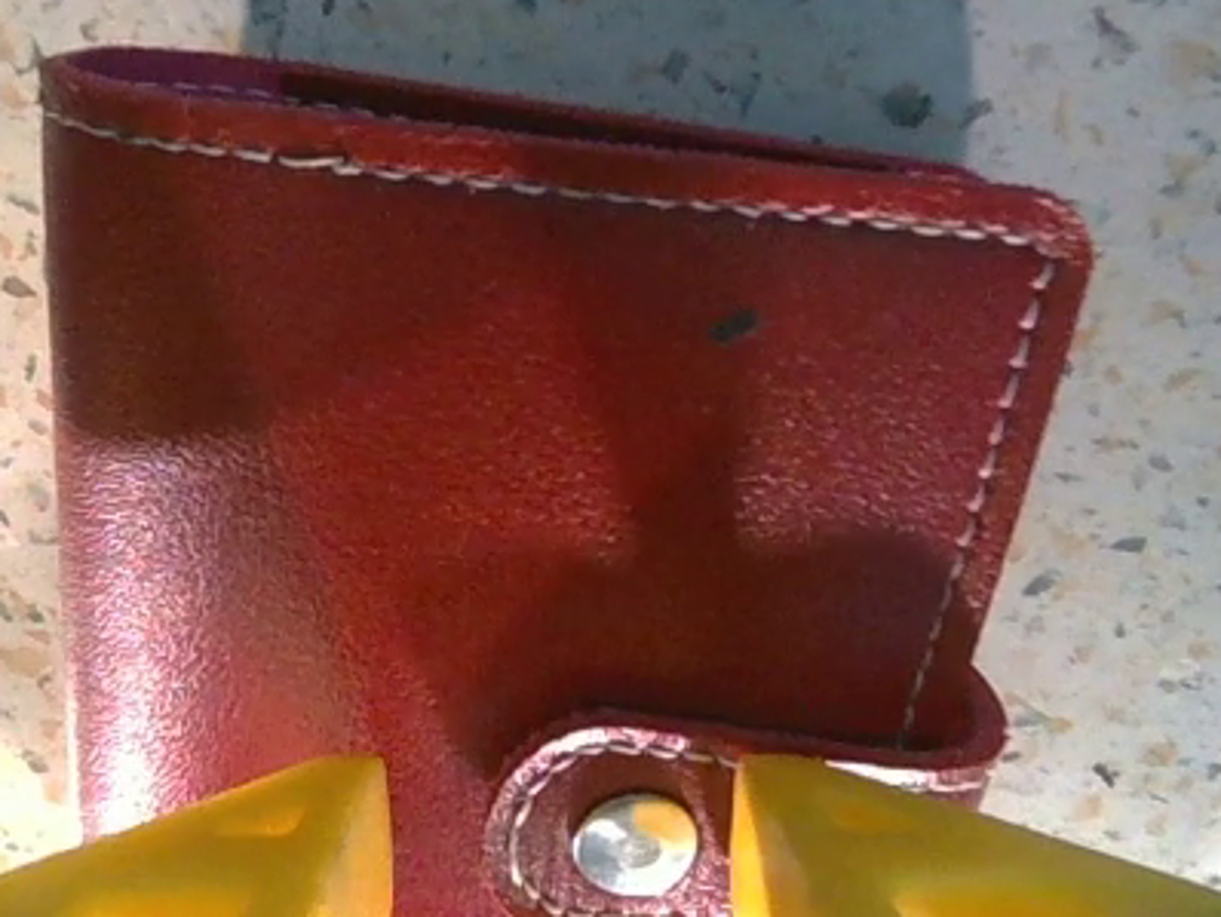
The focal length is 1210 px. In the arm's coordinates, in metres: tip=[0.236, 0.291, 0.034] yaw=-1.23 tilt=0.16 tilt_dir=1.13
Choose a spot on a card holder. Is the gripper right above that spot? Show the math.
Card holder: at (538, 449)
Going straight down, the gripper lands at: (559, 817)
Gap right in the picture: about -0.001 m
Gap up in the picture: about 0.030 m
Picture right, in the arm's axes = (cos(yaw), sin(yaw)) = (cos(-1.23), sin(-1.23)) = (0.334, -0.942)
Picture up, in the arm's axes = (-sin(yaw), cos(yaw)) = (0.942, 0.334)
Move = gap right * picture right + gap up * picture up = -0.001 * (0.334, -0.942) + 0.030 * (0.942, 0.334) = (0.028, 0.011) m
Target = tip + move = (0.236, 0.291) + (0.028, 0.011) = (0.264, 0.302) m
Distance to move = sqrt(0.028^2 + 0.011^2) = 0.030 m
Lined up (within 0.02 m)? 0.030 >= 0.02, so no
